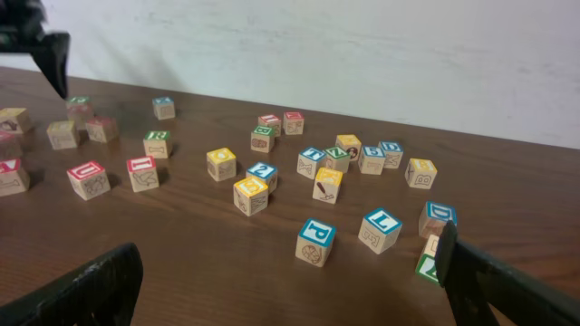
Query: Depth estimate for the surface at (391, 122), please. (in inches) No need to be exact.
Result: 24 inches
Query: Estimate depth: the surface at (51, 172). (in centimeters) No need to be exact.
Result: 38 centimeters
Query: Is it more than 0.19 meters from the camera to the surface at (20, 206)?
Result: yes
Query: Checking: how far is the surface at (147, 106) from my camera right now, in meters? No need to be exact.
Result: 0.57 meters
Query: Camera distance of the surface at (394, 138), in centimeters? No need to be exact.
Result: 54 centimeters
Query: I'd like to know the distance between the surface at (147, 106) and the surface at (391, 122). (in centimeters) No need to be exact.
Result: 49 centimeters
